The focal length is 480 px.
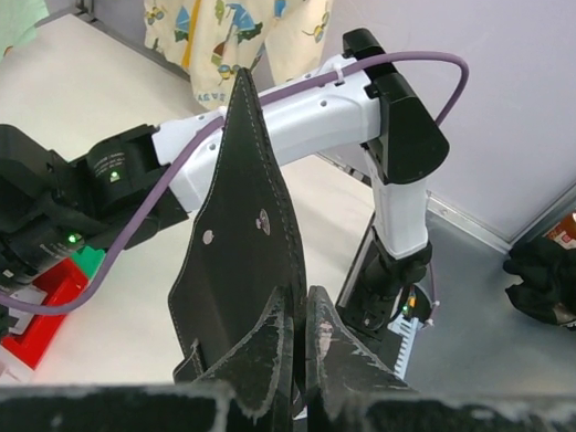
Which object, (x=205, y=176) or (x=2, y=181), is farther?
(x=205, y=176)

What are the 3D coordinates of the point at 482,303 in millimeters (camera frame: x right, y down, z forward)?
(350, 157, 838)

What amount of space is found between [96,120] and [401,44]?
0.531 meters

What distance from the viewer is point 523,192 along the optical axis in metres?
0.907

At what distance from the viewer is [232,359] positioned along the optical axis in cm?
8.7

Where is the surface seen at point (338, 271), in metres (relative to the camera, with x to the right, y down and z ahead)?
(0.083, 0.090, 0.770)

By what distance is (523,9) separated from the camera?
2.401ft

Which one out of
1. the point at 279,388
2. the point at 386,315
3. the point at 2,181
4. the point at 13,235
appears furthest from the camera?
the point at 386,315

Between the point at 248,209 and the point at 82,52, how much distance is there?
863mm

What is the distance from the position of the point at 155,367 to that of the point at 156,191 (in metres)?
0.293

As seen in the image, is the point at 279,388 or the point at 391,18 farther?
the point at 391,18

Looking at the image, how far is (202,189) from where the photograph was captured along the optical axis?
38.4cm

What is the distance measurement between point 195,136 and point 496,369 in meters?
0.633

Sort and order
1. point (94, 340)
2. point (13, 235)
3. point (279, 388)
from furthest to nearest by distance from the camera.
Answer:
point (94, 340)
point (13, 235)
point (279, 388)

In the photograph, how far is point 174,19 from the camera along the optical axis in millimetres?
882

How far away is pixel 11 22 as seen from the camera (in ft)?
2.292

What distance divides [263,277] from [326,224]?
2.223 feet

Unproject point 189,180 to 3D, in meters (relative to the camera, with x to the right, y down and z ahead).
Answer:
(-0.075, -0.027, 0.374)

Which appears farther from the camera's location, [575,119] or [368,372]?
[575,119]

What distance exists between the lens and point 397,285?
70.1 cm

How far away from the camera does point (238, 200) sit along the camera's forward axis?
0.167 meters

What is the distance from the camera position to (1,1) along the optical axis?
2.129 feet

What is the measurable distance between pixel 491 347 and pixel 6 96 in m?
0.873
